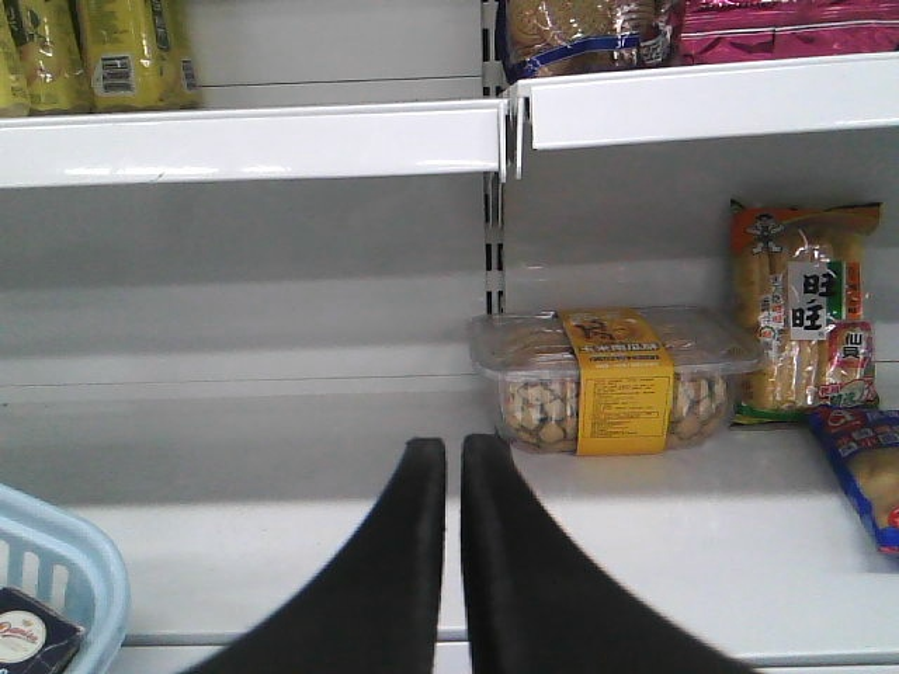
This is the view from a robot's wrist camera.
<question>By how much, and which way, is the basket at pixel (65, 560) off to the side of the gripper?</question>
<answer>19.8 centimetres to the left</answer>
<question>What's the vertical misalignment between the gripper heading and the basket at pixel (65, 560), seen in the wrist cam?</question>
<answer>17.9 centimetres down</answer>
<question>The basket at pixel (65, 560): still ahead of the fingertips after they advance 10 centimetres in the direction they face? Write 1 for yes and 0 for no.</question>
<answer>1</answer>
